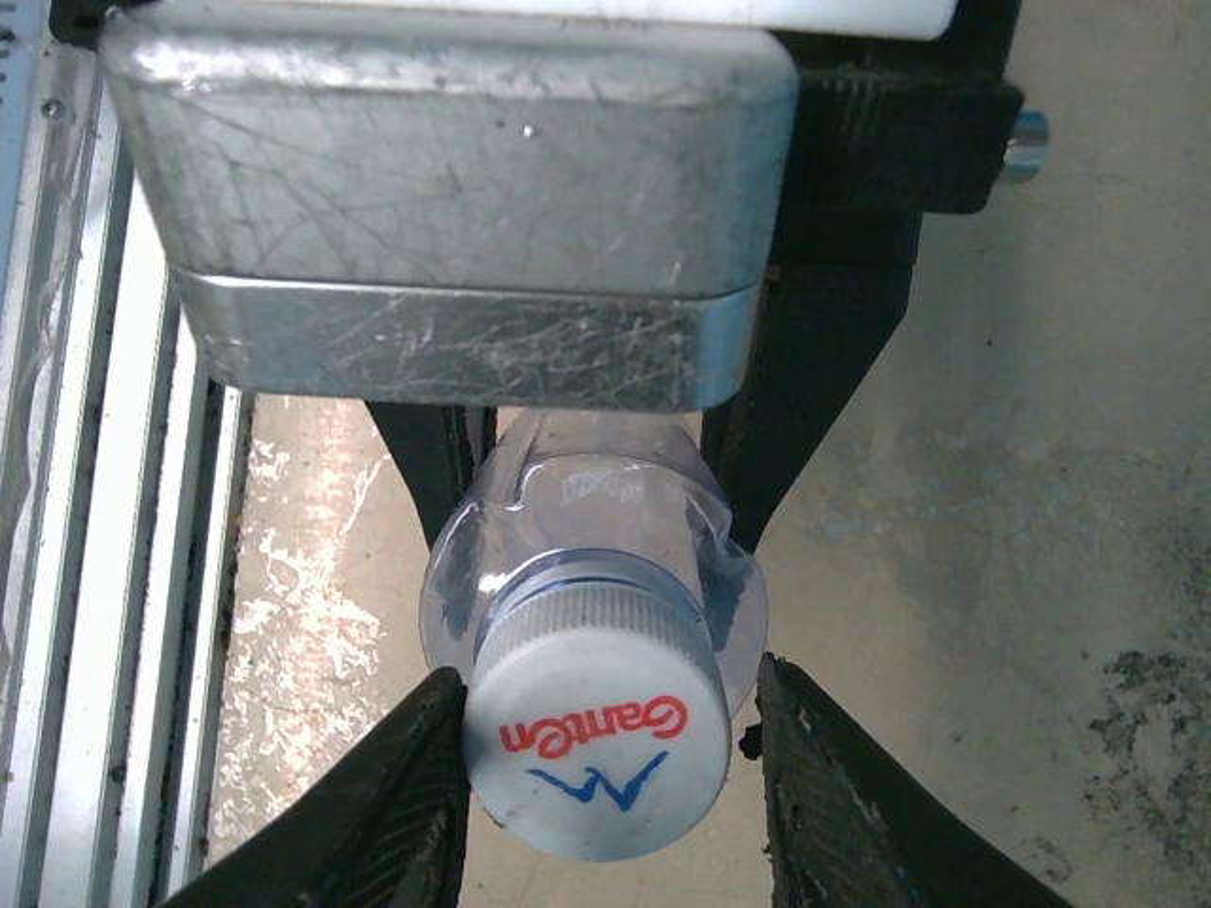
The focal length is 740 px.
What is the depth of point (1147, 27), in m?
0.33
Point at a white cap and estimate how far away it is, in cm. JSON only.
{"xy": [598, 729], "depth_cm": 8.4}
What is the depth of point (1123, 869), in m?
0.31
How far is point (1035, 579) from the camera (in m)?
0.32
